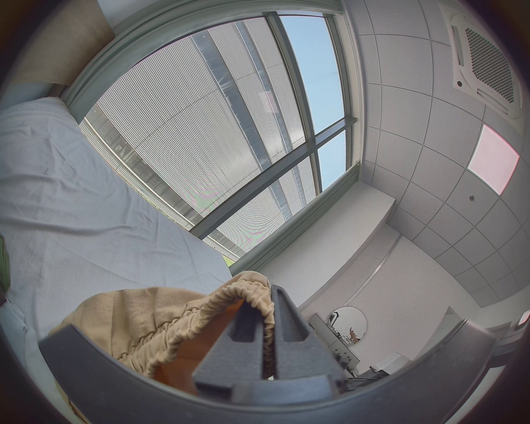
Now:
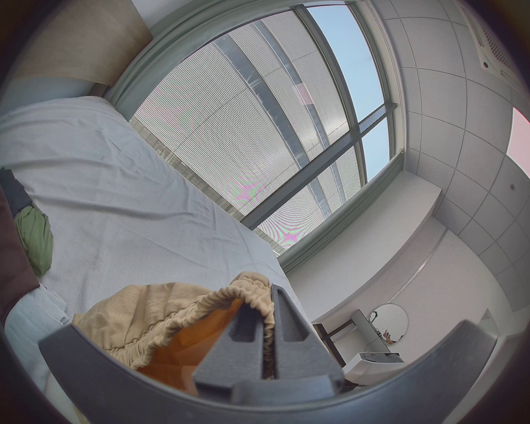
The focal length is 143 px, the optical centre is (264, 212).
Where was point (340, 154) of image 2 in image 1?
[296, 162]
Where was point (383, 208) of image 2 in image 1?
[336, 216]
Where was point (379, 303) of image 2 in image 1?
[336, 306]
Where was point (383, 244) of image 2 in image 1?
[336, 251]
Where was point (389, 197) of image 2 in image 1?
[343, 206]
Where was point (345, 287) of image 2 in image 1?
[299, 293]
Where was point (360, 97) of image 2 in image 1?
[319, 110]
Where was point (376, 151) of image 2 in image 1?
[333, 161]
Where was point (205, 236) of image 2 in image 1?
[142, 251]
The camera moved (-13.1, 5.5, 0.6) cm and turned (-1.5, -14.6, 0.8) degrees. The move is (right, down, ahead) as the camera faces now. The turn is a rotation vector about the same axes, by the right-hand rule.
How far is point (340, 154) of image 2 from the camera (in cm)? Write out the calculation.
In image 1: (296, 162)
Lens distortion: too large to triangulate
Depth by eye: about 134.9 cm
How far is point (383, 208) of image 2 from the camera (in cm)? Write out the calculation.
In image 1: (336, 216)
Lens distortion: too large to triangulate
Depth by eye: about 178.0 cm
